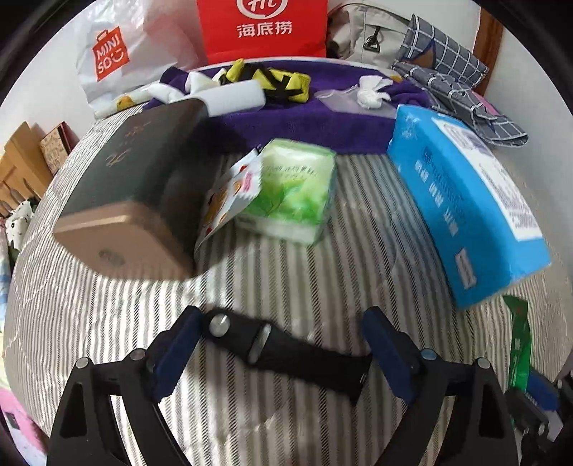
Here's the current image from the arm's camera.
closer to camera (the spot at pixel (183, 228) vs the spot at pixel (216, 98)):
the spot at pixel (183, 228)
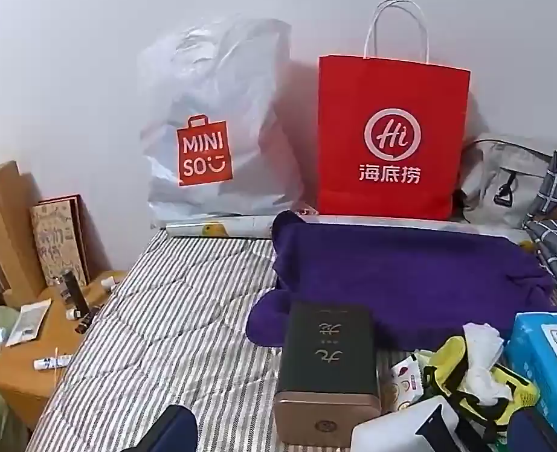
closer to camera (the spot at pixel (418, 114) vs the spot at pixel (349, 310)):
the spot at pixel (349, 310)
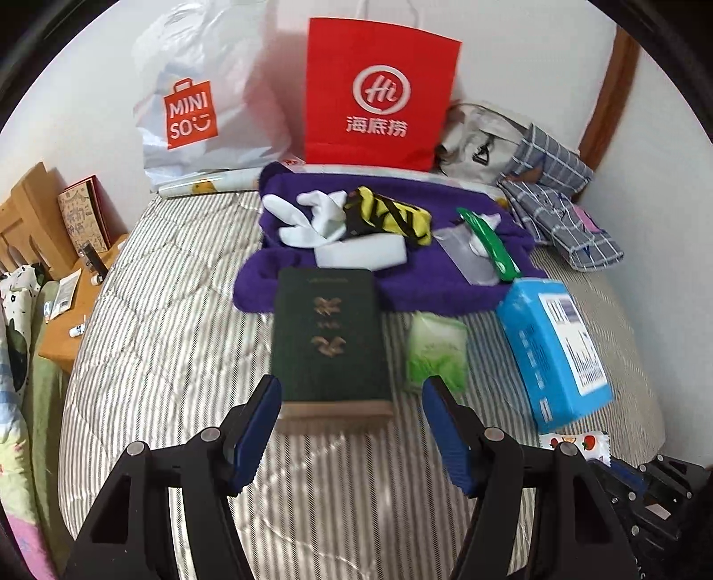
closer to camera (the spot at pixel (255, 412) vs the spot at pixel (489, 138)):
the spot at pixel (255, 412)
